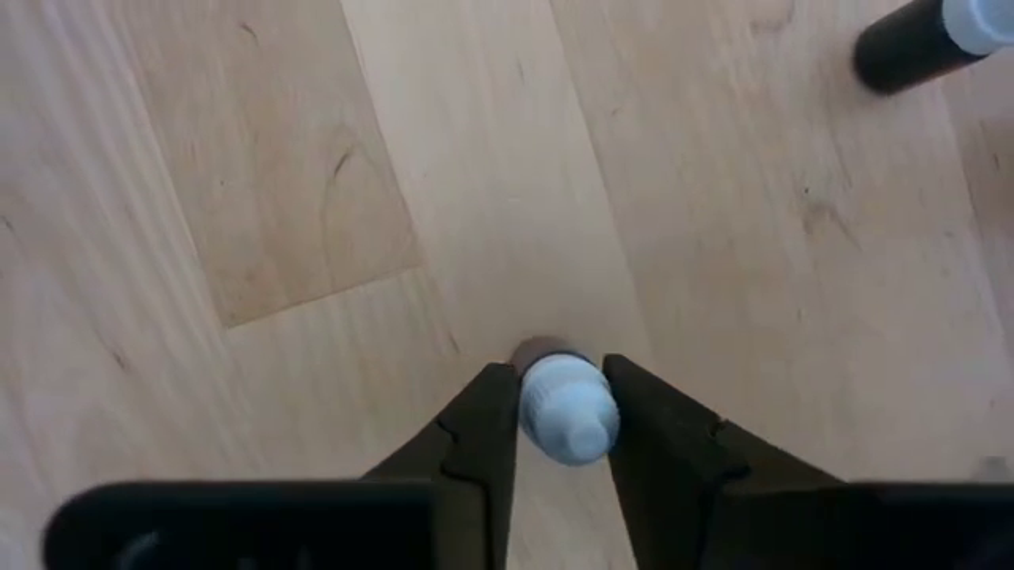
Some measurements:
Query: narrower than 4cm, the tiny white-capped bottle? True or false?
Result: true
Query: Quick one: depth of the tiny white-capped bottle? Give it in cm.
Result: 8
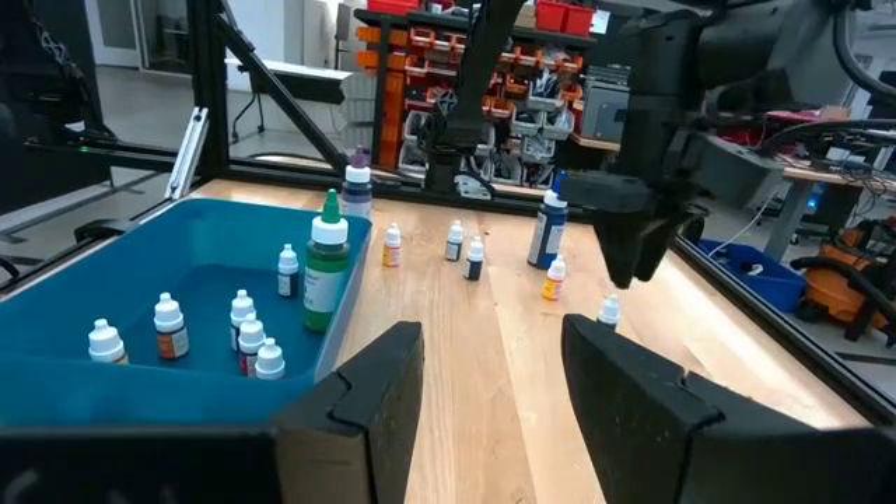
Query: narrower than 2cm, the taller green bottle? True or false?
Result: false
Query: Quick one: depth of the taller green bottle? Give it in cm.
Result: 35
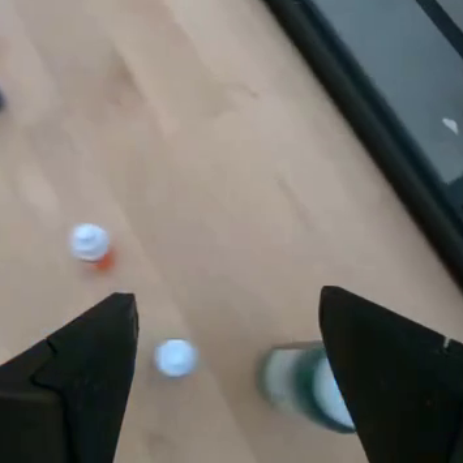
Query: narrower than 3cm, the white-capped bottle? True or false?
Result: true
Query: Quick one: depth of the white-capped bottle? Give it in cm.
Result: 19
